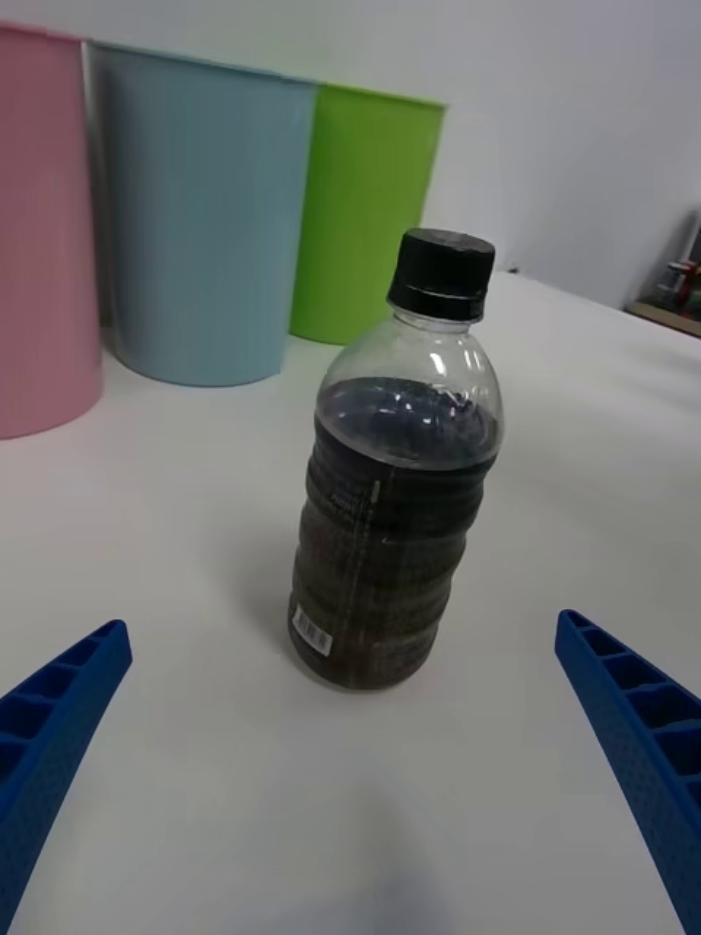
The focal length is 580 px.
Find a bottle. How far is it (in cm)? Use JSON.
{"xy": [408, 433], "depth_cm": 18.4}
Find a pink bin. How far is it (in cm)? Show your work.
Location: (50, 336)
Endpoints: (51, 35), (51, 427)
Size in the image = 427 − 35 = 392 px
True size ≈ 22.0 cm
Depth = focal length × true size ÷ size in the image = 580 × 22.0 ÷ 392 = 32.6 cm
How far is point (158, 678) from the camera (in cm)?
24.1
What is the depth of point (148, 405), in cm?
43.5
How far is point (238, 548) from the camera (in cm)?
31.7
